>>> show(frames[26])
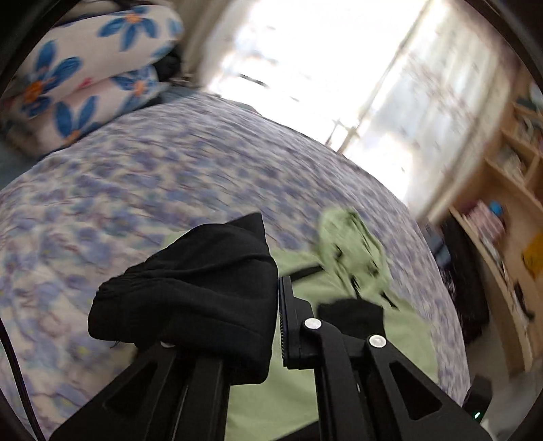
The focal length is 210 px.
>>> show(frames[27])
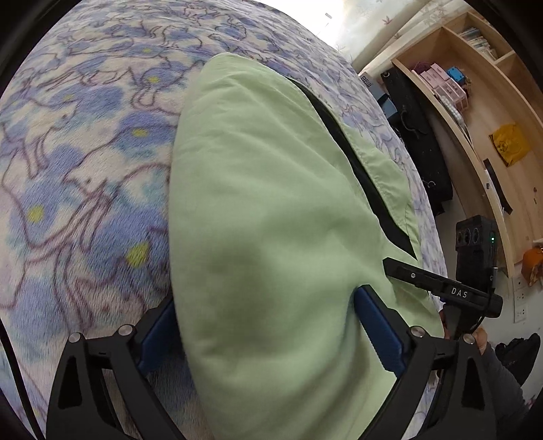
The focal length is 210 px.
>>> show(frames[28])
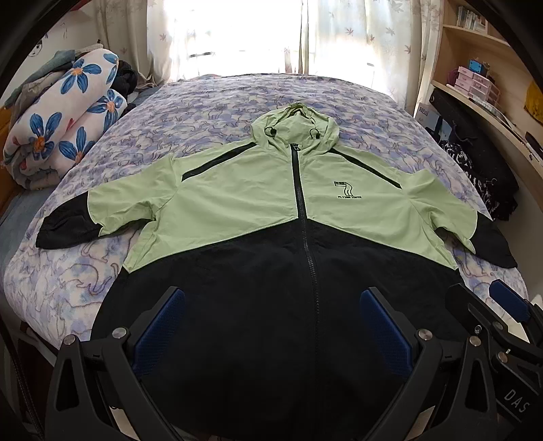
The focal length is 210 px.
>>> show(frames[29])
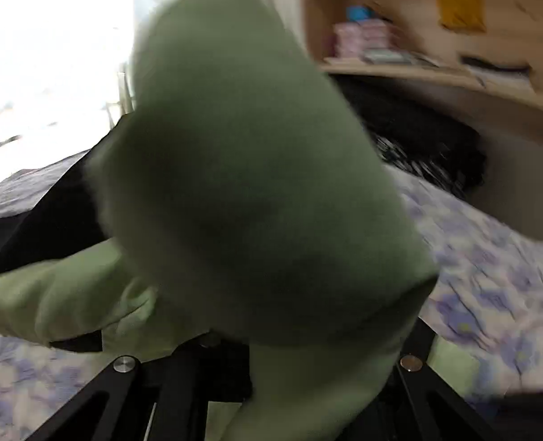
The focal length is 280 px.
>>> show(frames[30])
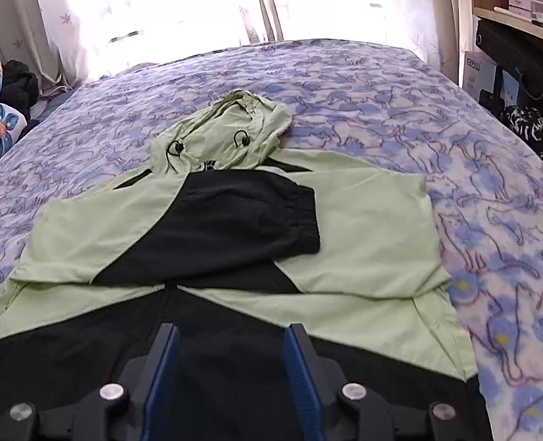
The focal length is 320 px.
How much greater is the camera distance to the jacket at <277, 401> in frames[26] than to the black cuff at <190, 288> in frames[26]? around 108 mm
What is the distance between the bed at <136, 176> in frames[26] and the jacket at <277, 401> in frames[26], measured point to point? around 464 mm
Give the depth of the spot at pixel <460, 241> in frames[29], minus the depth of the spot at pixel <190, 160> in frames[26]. -122 mm
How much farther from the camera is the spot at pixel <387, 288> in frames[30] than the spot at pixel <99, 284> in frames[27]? 206 mm
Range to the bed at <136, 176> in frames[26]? around 364 mm
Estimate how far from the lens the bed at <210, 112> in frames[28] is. around 666 mm
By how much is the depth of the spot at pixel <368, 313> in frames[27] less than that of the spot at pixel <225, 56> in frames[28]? 944 mm
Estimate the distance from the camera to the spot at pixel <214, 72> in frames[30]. around 908 mm
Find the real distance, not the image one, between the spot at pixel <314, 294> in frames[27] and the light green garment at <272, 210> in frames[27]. around 41 mm
